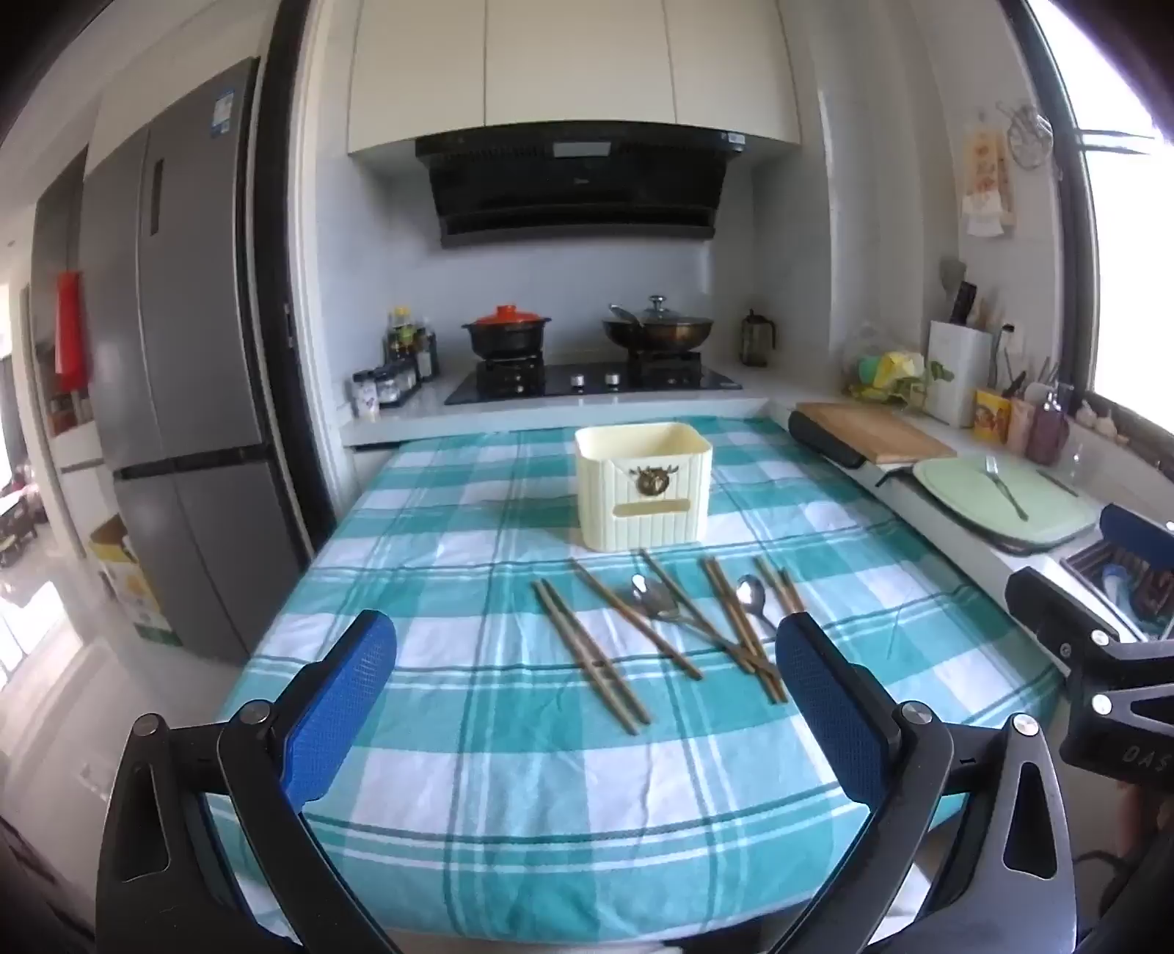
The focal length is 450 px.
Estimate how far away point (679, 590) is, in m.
0.482
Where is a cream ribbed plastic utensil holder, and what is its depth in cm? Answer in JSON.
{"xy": [642, 475], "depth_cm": 52.2}
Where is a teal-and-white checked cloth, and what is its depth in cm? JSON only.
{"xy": [491, 803], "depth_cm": 25.9}
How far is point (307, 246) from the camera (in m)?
0.739
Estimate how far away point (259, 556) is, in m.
1.008
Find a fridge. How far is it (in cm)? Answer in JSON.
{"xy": [202, 395], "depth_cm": 82.2}
